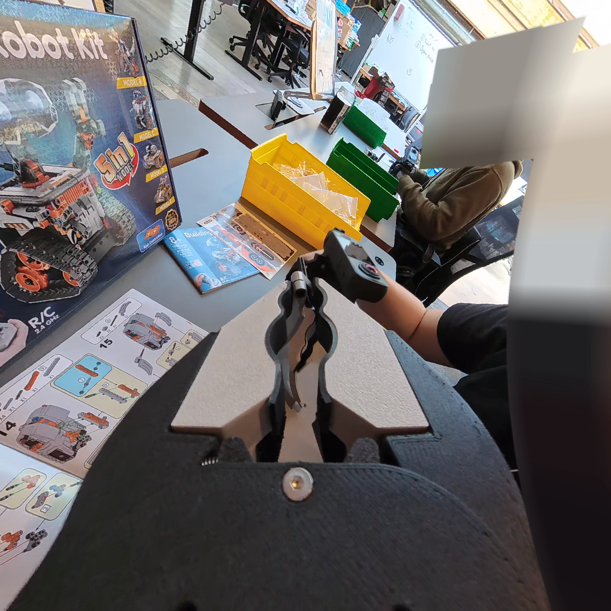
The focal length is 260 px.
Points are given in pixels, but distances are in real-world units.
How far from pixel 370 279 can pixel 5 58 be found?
0.309 metres

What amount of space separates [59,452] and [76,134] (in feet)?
0.914

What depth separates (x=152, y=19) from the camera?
9.067 feet

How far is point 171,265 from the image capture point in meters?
0.385

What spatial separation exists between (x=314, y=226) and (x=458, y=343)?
14.34 inches

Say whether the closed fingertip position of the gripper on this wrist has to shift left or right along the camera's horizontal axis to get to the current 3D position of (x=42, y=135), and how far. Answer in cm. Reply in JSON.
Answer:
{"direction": "left", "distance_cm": 20.9}

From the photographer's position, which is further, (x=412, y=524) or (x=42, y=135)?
(x=42, y=135)

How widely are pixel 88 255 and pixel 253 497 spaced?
320mm

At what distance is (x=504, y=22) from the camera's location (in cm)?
425.8

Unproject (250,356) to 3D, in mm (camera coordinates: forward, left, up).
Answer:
(84, 18, -17)

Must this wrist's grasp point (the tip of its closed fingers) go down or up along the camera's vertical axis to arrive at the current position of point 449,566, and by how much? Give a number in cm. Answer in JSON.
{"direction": "down", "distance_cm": 5.5}

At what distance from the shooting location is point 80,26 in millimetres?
213

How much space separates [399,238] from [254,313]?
1.125m

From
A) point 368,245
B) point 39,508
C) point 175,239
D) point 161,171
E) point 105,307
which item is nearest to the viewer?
point 39,508

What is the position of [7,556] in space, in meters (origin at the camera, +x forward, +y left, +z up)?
(0.176, 0.204, -0.172)

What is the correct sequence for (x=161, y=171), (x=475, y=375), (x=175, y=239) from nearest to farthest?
1. (x=161, y=171)
2. (x=475, y=375)
3. (x=175, y=239)

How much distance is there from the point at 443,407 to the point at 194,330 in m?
0.336

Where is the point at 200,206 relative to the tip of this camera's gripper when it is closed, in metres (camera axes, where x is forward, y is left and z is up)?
(0.336, 0.199, 0.175)

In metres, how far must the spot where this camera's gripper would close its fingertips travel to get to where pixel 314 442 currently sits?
0.279

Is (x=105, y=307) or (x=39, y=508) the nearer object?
(x=39, y=508)

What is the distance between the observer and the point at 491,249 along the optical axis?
117.8cm

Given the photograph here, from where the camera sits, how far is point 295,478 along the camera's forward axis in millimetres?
52

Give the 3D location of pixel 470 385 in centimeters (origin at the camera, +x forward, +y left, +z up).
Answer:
(37.1, -23.8, -11.6)

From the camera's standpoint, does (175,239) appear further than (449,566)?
Yes

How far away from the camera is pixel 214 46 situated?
337.4 cm

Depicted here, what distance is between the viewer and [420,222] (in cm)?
104.2

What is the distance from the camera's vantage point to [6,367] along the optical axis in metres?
0.233
